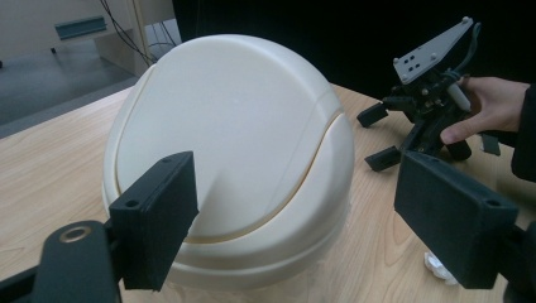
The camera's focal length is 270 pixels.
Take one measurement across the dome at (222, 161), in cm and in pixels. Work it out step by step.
True size ≈ 11.7 cm
Edges: (105, 150), (351, 174)
Size in pixels = √((351 - 105)² + (174 - 150)²) = 247 px
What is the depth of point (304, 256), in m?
0.116
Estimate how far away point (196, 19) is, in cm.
130.8
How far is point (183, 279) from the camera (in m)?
0.110
